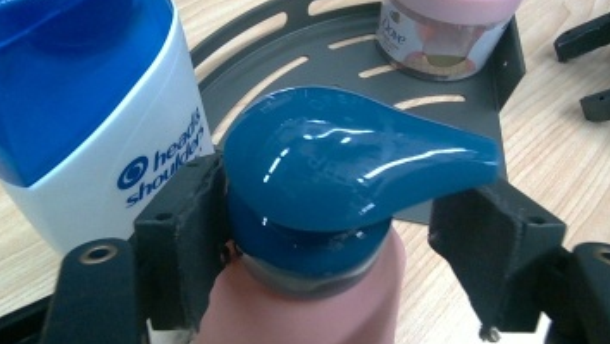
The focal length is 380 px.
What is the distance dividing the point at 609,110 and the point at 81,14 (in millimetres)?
311

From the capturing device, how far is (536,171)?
247 millimetres

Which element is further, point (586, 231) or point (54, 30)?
point (586, 231)

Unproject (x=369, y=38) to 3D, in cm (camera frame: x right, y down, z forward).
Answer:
(5.4, -11.3, 31.6)

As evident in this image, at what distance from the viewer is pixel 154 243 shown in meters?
0.066

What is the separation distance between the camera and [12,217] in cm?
21.4

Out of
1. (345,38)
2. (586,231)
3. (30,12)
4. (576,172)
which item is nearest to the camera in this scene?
(30,12)

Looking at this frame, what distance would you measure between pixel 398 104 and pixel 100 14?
0.231 meters

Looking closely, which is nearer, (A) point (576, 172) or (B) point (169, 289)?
(B) point (169, 289)

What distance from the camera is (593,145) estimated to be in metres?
0.262

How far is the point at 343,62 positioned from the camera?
0.297 metres

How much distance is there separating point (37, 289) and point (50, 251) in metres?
0.021

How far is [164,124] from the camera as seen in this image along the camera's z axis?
9.5 centimetres

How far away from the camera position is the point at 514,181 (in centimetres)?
24.2

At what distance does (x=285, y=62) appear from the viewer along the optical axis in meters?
0.294

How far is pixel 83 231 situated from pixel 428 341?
0.164 m

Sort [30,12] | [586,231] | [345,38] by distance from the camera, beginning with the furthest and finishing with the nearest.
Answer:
[345,38] → [586,231] → [30,12]

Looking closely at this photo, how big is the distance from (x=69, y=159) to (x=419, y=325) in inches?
6.89

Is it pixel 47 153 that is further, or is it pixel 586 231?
pixel 586 231

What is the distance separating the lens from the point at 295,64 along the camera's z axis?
294 mm

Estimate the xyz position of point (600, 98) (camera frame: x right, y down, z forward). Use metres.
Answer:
(0.200, -0.050, 0.255)

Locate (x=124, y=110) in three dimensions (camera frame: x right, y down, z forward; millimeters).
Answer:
(-41, -14, 83)

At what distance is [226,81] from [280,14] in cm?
8.6
